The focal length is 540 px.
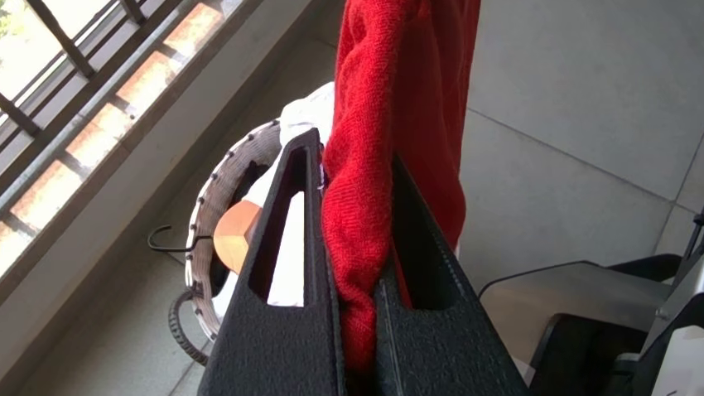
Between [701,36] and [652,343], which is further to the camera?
[701,36]

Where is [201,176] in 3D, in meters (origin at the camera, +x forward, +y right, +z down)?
(1.123, -0.322, -0.045)

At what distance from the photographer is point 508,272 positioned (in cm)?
104.3

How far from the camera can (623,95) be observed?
46.42 inches

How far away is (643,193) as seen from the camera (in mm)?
1097

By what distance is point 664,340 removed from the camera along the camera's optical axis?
0.548 metres

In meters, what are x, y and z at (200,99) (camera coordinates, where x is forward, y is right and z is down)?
(0.999, -0.291, -0.188)

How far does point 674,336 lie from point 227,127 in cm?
88.1

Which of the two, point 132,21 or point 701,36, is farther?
point 701,36

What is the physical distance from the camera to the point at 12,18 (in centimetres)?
70.7

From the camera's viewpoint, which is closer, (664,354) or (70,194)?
(664,354)

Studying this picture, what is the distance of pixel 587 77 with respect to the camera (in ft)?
3.933

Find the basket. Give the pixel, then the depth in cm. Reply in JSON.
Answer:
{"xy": [211, 196], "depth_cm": 75.7}

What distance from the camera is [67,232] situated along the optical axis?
0.840m

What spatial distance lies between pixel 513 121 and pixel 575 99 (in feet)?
0.463

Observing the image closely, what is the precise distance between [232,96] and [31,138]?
0.425 meters

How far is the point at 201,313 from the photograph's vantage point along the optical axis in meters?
0.688

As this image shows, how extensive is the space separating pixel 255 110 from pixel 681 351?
2.919ft
